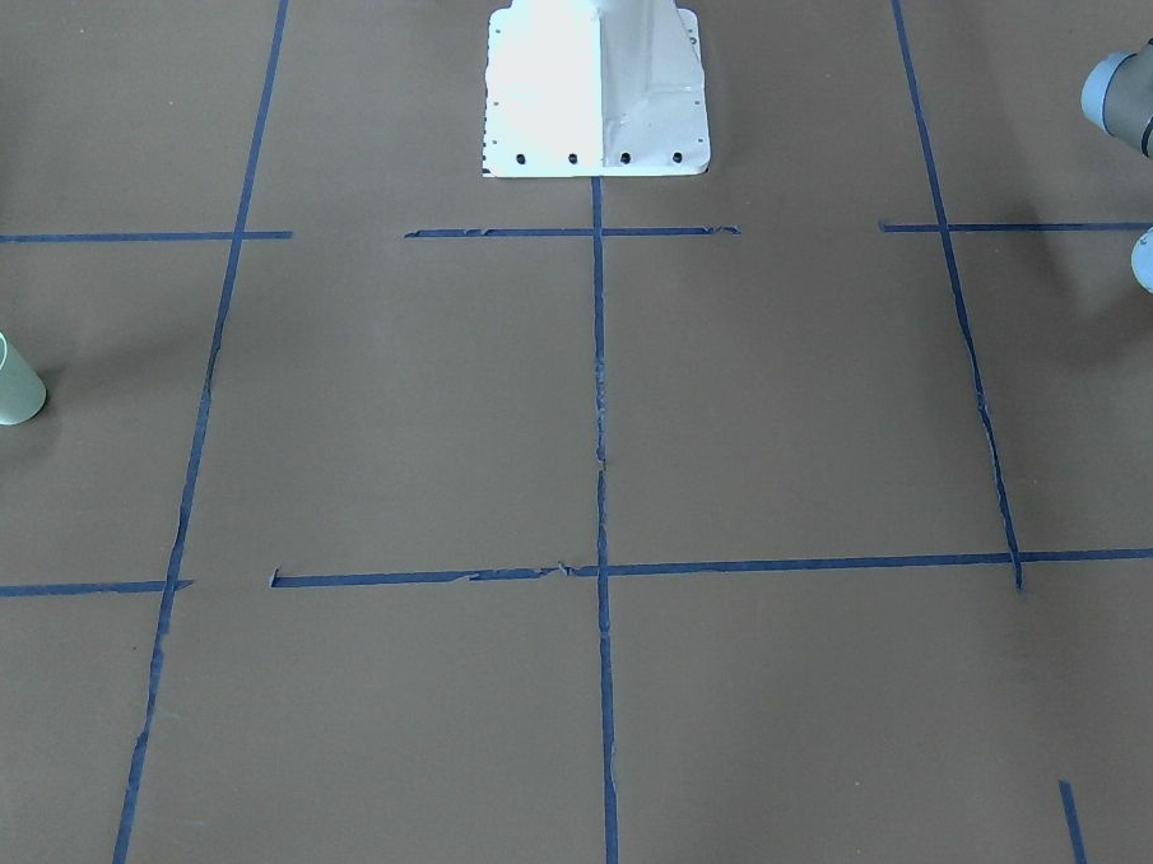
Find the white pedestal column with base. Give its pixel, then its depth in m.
(573, 88), 0.995 m
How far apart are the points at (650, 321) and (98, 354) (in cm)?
57.1
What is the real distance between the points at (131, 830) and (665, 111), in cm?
91.6
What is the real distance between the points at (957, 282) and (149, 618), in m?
0.89
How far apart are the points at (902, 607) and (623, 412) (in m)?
0.34
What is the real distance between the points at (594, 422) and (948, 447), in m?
0.36
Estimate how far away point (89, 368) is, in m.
0.90
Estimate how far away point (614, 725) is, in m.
0.78
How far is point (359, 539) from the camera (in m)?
0.84
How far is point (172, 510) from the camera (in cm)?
84.1
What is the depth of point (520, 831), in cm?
74.1
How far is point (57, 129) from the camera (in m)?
1.02
